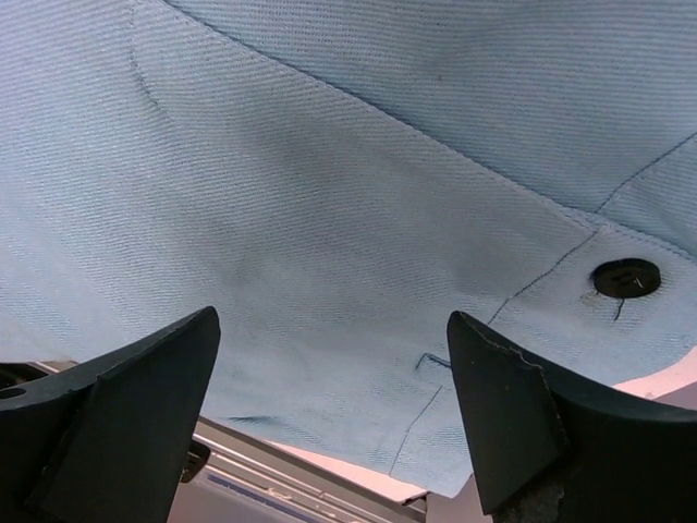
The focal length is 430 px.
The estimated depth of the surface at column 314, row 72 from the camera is 4.8 inches.
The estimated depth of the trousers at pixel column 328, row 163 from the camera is 5.4 inches.
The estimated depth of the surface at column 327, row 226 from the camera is 6.1 inches.
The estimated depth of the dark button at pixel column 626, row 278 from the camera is 5.6 inches.
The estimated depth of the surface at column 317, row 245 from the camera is 6.4 inches.
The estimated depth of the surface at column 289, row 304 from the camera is 7.4 inches.
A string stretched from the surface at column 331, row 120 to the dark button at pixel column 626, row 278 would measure 4.4 inches.
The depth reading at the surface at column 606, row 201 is 5.1 inches.
